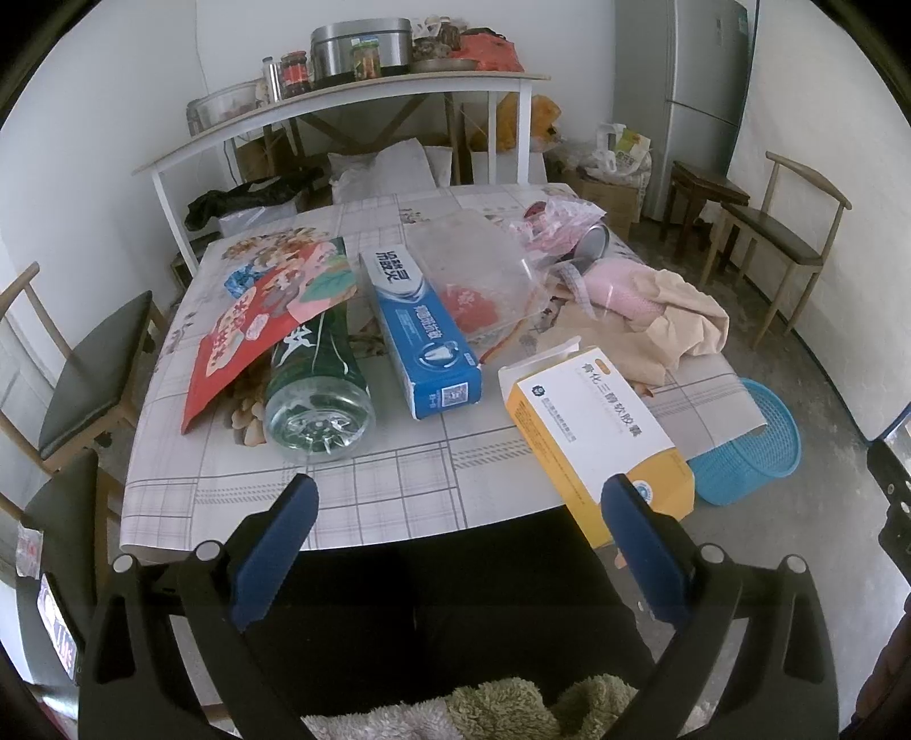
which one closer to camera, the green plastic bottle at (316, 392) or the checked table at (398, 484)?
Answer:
green plastic bottle
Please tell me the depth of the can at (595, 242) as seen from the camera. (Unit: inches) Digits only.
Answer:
14.1
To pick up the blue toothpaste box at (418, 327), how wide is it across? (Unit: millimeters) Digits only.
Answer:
51
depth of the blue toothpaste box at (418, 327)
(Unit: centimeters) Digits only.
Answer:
24.9
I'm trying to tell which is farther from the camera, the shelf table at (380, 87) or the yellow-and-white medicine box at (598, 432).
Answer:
shelf table
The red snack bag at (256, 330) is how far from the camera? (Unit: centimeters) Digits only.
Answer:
23.9
